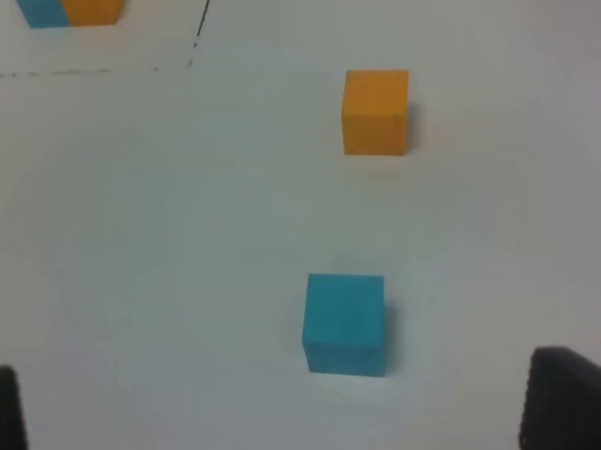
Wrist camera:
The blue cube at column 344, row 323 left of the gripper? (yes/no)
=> No
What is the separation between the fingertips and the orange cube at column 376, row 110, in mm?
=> I'd put it at 340 millimeters.
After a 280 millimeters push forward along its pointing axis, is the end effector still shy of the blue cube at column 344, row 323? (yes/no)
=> No
